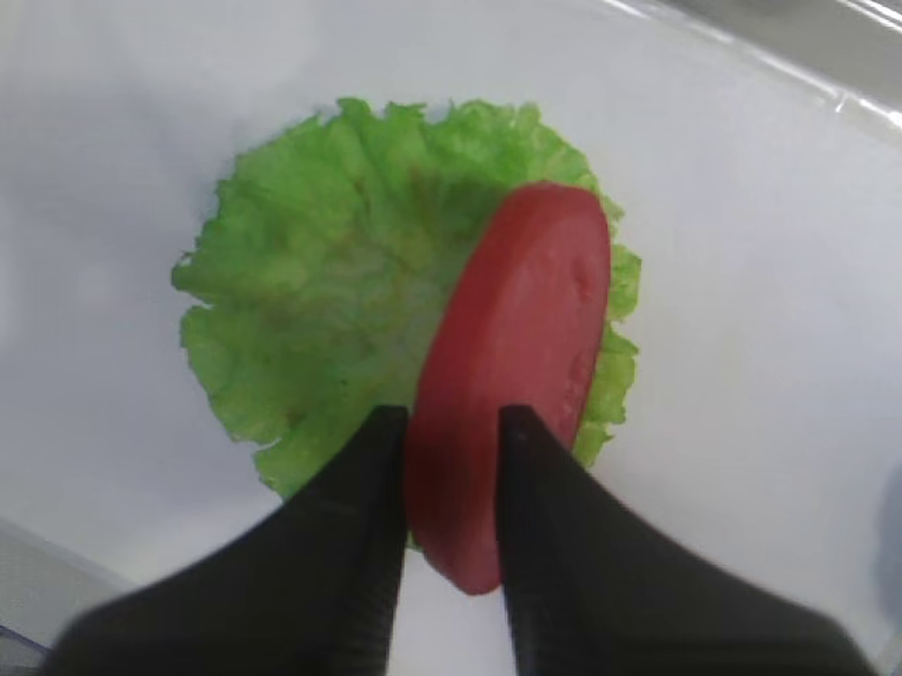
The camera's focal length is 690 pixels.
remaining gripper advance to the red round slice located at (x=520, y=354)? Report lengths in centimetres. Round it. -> Estimated 2 cm.
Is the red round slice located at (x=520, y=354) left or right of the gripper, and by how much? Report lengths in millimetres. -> 13 mm right or so.
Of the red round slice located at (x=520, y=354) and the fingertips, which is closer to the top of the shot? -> The red round slice located at (x=520, y=354) is nearer the top of the shot than the fingertips.
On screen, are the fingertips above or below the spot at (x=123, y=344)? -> The fingertips appear below the spot at (x=123, y=344) in the shot.
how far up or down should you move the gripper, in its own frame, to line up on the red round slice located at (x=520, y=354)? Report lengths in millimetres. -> The gripper should go 20 mm up.
